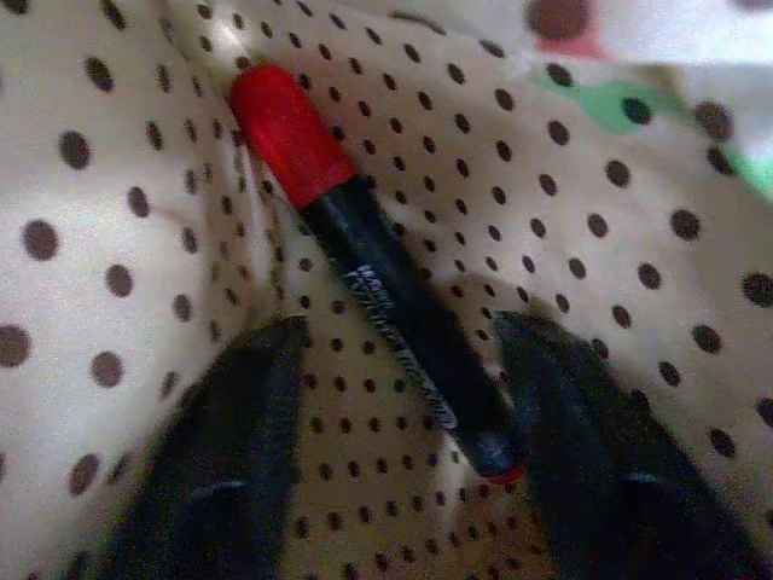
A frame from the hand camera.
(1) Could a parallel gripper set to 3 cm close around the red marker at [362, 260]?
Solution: yes
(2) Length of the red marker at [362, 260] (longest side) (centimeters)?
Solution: 11.2 cm
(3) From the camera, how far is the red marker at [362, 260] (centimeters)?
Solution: 10.9 cm
